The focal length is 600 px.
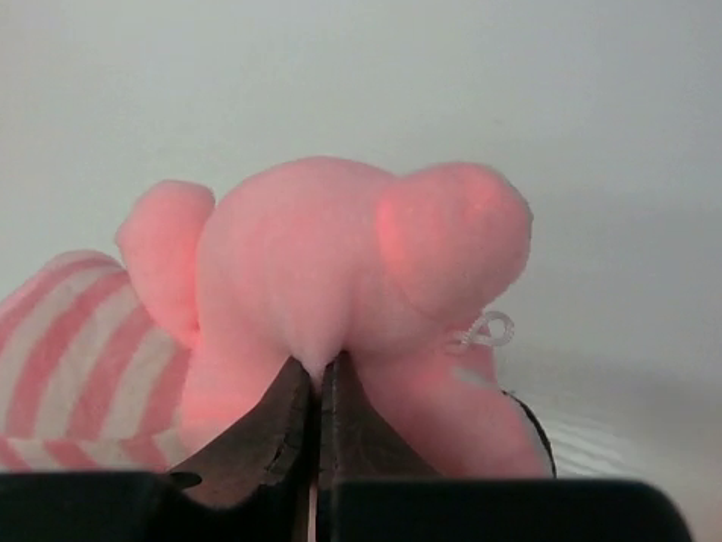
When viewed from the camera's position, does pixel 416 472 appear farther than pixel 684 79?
No

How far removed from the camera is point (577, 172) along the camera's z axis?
368 mm

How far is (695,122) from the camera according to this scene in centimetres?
36.1

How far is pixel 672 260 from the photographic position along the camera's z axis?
0.339m

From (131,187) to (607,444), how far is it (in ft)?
1.199

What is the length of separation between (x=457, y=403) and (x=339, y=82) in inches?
13.11

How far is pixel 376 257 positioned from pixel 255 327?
37 mm

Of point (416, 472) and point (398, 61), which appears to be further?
point (398, 61)

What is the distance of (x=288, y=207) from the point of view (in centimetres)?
15.4

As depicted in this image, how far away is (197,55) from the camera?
47.3cm

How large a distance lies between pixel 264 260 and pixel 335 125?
28.8 centimetres

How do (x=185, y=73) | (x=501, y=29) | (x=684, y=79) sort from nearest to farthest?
(x=684, y=79) < (x=501, y=29) < (x=185, y=73)

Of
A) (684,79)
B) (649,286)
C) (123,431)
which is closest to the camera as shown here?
(123,431)

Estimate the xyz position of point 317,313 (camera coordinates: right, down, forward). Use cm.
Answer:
(-1.0, 1.0, 14.1)

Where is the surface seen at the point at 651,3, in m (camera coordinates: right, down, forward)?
(0.186, -0.171, 0.392)

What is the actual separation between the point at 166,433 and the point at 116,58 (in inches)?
16.51

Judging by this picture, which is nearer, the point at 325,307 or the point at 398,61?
the point at 325,307

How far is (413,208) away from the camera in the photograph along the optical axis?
145 millimetres

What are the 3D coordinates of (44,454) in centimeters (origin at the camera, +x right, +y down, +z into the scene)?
(-9.6, 5.6, 17.6)

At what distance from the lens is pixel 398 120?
1.345 ft

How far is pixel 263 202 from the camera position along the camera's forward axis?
157 millimetres

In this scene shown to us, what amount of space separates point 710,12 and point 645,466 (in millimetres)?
279

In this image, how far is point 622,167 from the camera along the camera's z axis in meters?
0.362
